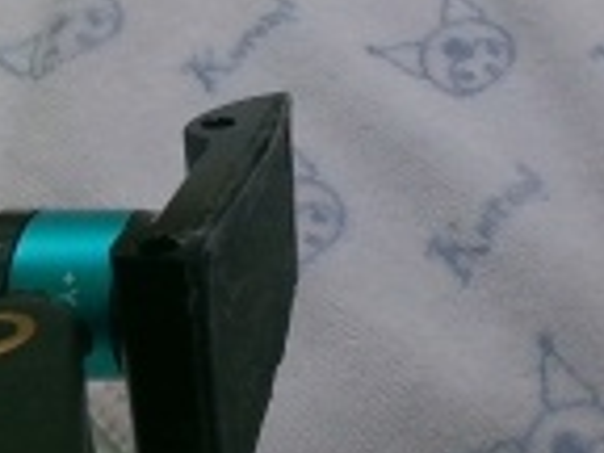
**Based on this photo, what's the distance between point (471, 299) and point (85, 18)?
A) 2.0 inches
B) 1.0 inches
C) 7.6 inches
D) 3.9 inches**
D

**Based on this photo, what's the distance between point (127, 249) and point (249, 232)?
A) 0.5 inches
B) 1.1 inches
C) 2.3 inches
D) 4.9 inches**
A

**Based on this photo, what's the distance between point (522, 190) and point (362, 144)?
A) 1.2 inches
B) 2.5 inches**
A

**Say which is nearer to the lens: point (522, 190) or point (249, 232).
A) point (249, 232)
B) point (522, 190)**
A

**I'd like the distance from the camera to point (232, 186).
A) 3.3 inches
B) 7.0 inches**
A

